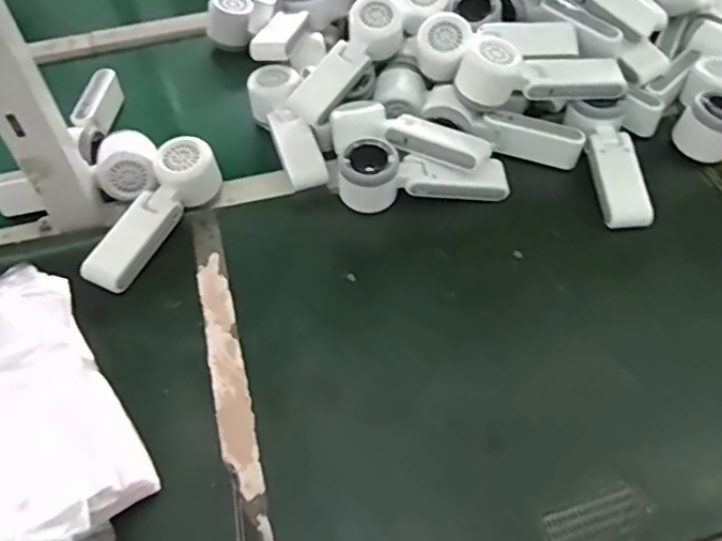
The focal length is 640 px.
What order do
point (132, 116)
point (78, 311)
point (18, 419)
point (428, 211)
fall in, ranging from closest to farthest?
point (18, 419) < point (78, 311) < point (428, 211) < point (132, 116)

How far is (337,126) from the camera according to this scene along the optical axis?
0.654m

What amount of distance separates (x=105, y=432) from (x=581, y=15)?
0.617 m

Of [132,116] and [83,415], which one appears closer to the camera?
[83,415]

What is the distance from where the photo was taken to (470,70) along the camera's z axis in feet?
2.083

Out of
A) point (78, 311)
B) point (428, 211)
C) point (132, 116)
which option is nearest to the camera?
point (78, 311)

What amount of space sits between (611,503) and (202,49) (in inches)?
27.32

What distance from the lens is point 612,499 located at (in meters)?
0.472

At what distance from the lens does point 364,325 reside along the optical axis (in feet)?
1.852

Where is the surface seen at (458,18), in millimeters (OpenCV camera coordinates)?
(103, -266, 661)

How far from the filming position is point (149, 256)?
0.598m

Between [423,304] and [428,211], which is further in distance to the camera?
[428,211]

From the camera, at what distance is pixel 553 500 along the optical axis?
0.503m

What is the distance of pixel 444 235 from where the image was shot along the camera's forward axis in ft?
2.026

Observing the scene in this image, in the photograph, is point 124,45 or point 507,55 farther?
point 124,45

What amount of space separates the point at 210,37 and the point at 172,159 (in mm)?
293

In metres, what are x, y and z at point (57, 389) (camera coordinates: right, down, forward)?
(-0.225, 0.087, 0.481)

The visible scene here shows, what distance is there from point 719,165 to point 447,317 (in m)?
0.354

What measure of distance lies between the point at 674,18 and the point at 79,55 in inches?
29.45

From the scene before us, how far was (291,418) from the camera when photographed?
520 mm

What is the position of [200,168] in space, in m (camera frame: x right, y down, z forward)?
(-0.155, -0.100, 0.614)

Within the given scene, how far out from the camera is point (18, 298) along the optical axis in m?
0.518

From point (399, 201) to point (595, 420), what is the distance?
0.268 m
